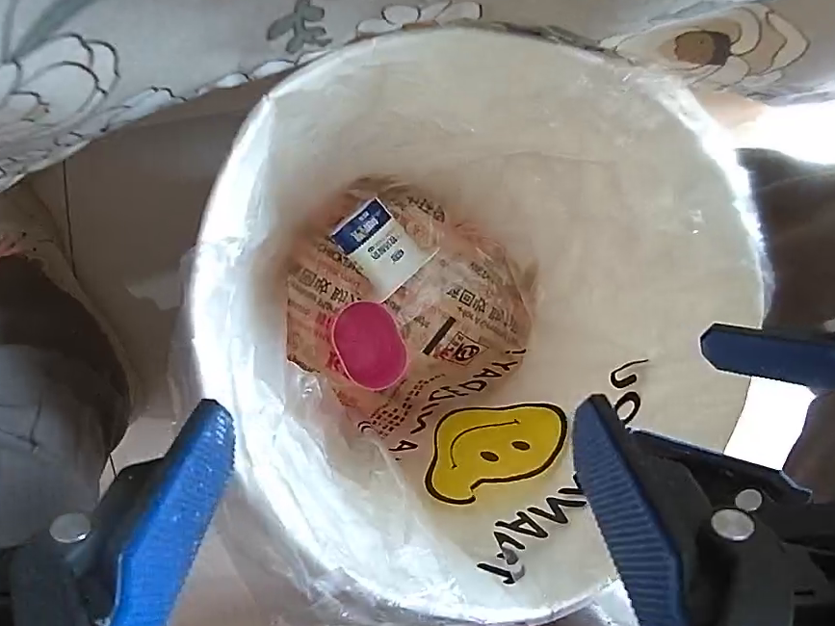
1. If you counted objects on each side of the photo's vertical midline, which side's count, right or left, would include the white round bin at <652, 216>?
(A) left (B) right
(B) right
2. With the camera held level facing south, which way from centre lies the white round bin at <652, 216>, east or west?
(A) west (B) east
(A) west
